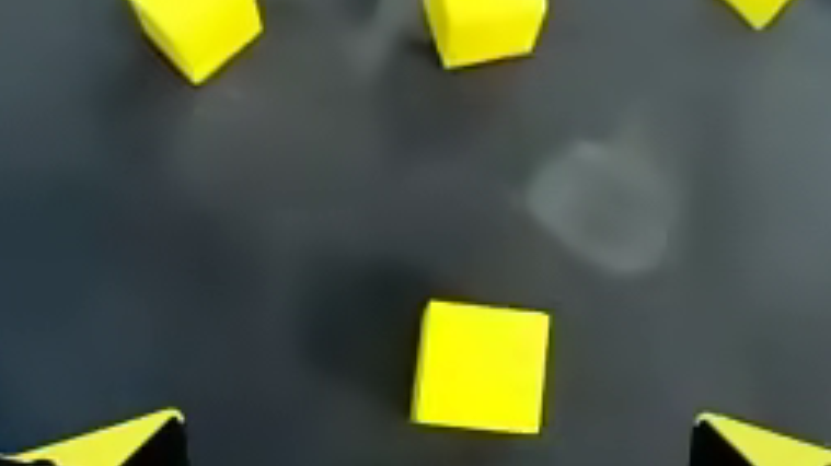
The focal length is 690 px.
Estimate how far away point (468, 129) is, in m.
0.216
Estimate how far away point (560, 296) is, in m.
0.200
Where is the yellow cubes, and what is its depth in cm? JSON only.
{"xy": [484, 365], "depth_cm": 16.0}
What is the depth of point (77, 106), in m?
0.206
